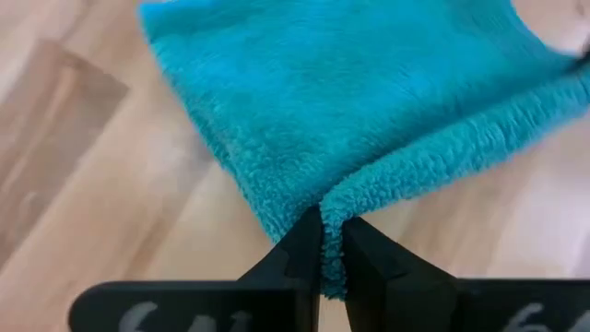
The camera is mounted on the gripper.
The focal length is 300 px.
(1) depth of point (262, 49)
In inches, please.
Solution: 5.2
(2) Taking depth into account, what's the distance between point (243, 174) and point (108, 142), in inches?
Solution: 2.2
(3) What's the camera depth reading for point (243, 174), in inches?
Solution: 4.7
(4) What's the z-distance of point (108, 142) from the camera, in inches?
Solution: 4.6
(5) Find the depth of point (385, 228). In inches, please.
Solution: 5.2
